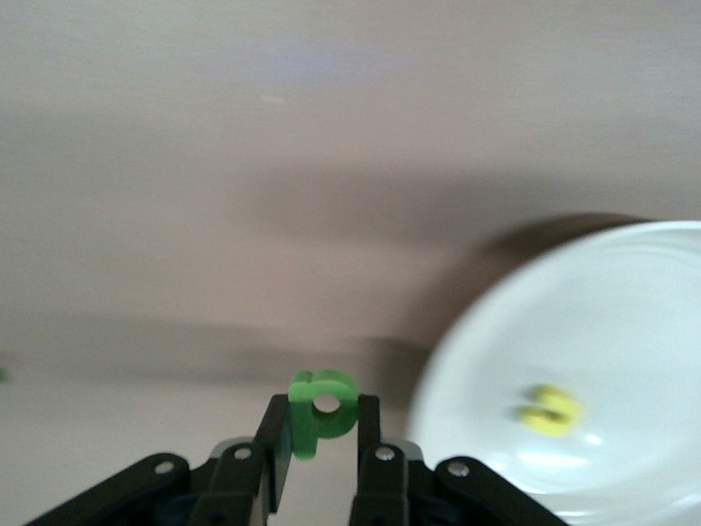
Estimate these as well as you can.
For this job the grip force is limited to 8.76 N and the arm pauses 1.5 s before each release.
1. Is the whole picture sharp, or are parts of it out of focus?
Parts are blurry
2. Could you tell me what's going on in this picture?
A black gripper holds a small green piece with a hole in it, beside a white round dish with a small yellow piece inside, on a pale surface.
3. Distance from camera to the spot at x=620, y=330: does it exceed 45 cm?
no
4. Verify: the spot at pixel x=647, y=133 has smaller depth from the camera than the spot at pixel x=660, y=480.
yes
5. Figure out whether the spot at pixel x=38, y=232 or the spot at pixel x=651, y=509 is nearer the camera.
the spot at pixel x=38, y=232
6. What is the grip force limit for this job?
The grip force limit is 8.76 N.
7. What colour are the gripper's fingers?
Black
8. Please determine how far apart the spot at x=620, y=330 and the spot at pixel x=651, y=509 are.
11.6 cm
